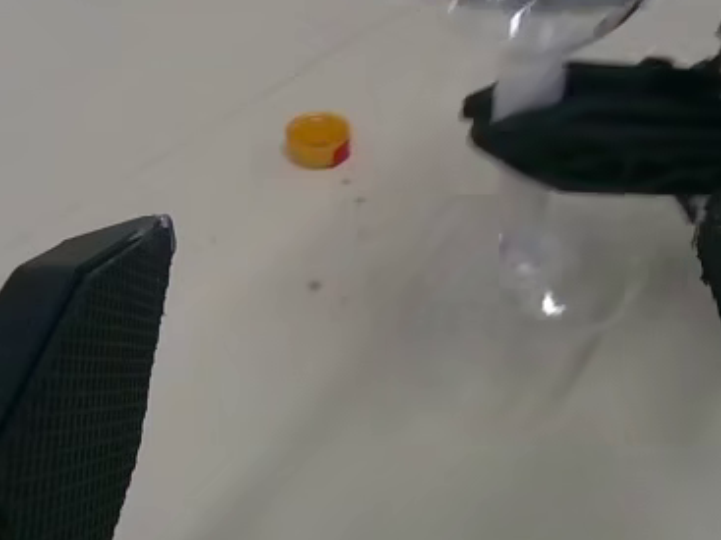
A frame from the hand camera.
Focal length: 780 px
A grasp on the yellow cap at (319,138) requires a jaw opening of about 2.9 cm.
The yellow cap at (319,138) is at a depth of 35.3 cm.
